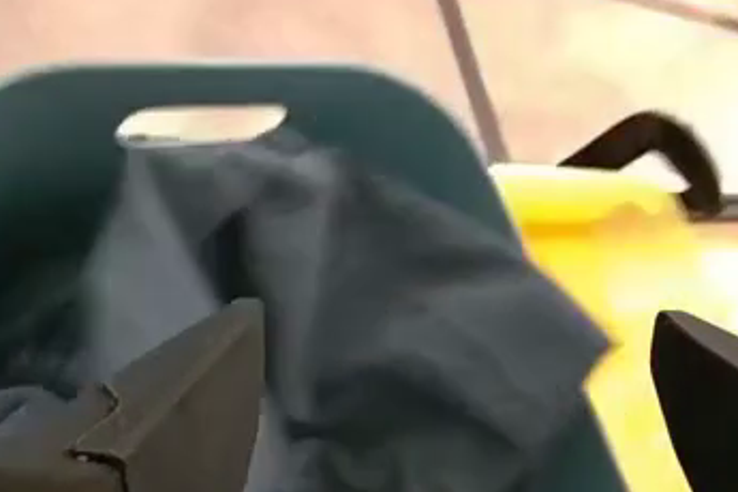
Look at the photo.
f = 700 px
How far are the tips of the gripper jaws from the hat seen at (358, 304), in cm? About 12.6 cm from the hat seen at (358, 304).
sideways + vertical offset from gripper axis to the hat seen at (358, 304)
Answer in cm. To center the hat seen at (358, 304) on the tool axis, the gripper moves 3.3 cm to the left and 4.9 cm down.
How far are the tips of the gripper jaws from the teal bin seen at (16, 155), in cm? About 16.7 cm from the teal bin seen at (16, 155).
